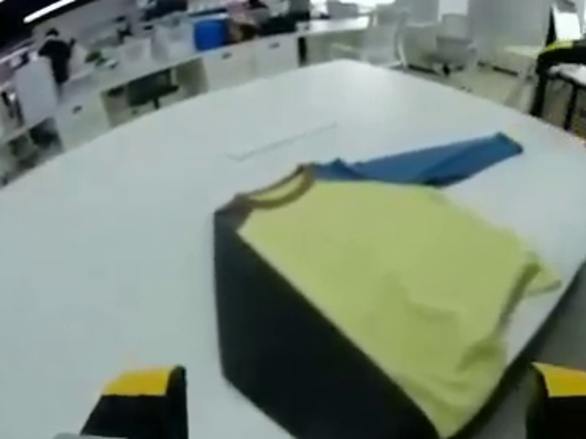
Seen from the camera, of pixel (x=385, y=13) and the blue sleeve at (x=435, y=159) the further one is pixel (x=385, y=13).
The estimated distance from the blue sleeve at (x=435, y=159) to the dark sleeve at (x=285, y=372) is 18 inches.
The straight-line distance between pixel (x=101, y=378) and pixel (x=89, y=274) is 7 inches.
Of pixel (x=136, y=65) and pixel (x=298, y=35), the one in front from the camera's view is pixel (x=136, y=65).
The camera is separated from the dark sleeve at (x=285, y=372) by 11 inches.
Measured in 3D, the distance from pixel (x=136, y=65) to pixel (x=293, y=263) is 90 inches.
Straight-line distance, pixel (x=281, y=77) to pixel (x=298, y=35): 64 inches.
